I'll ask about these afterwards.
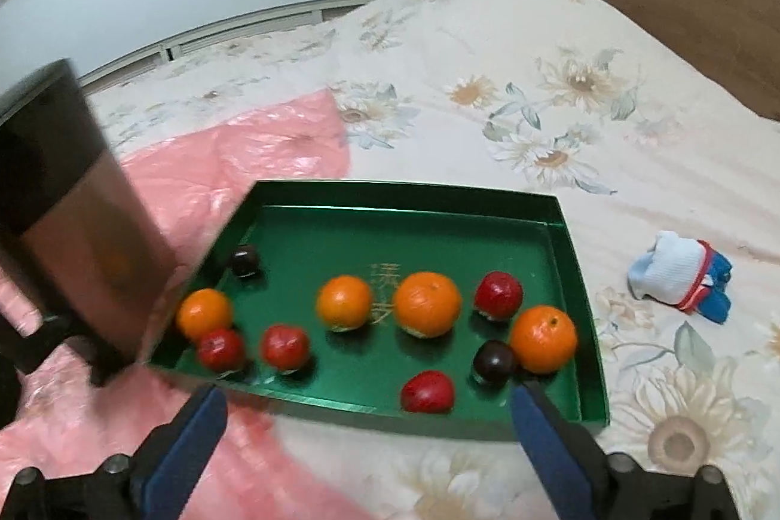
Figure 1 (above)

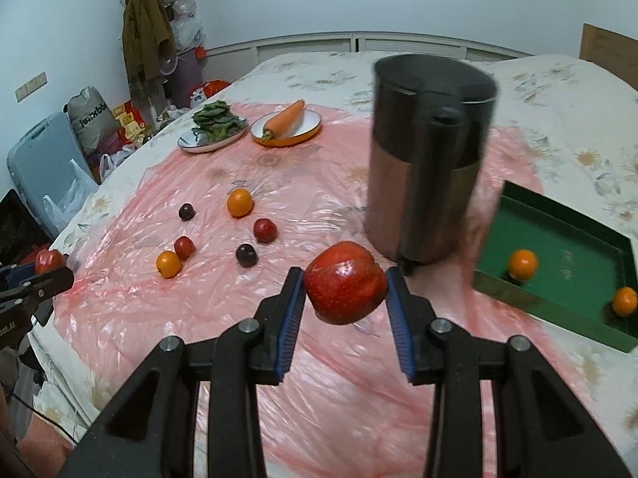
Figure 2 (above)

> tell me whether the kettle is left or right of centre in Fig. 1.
Left.
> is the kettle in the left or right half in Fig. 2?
Right.
